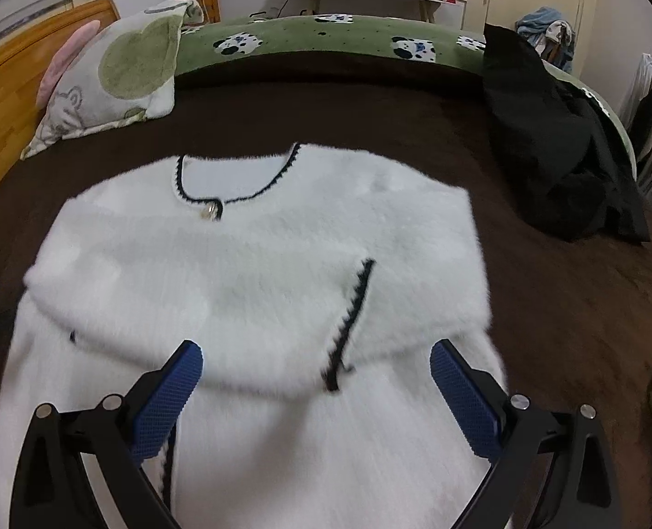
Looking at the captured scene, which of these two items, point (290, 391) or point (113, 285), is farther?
point (113, 285)

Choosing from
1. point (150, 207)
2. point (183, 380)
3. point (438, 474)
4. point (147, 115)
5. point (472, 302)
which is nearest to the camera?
point (183, 380)

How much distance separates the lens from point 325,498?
12.8cm

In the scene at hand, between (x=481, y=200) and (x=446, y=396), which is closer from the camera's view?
(x=446, y=396)

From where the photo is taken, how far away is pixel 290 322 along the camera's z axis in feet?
0.66

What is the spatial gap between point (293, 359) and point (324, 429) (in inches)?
2.09

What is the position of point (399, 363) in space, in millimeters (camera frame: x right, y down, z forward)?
(51, 68, 182)

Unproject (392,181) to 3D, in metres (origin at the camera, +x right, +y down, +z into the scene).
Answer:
(0.072, -0.088, 0.288)

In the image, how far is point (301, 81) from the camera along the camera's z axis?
522 mm

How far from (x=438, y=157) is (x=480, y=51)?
39.6 cm

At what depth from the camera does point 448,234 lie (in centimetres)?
25.1

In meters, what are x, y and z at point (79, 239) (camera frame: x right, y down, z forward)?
(-0.301, -0.030, 0.246)

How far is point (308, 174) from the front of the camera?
1.005 ft

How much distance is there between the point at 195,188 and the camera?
309 millimetres

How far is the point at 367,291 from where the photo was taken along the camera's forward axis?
0.22 m

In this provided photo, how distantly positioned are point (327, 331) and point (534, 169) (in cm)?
33.0

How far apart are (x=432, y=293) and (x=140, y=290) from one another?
0.25m

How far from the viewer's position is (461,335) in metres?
0.18

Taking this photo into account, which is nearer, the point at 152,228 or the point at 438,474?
the point at 438,474

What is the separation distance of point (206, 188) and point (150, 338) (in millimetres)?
192

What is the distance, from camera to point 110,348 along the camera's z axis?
0.588 ft

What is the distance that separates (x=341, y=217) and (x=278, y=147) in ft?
0.57

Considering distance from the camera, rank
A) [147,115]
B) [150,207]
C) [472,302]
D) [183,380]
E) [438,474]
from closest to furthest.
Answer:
1. [183,380]
2. [438,474]
3. [472,302]
4. [150,207]
5. [147,115]
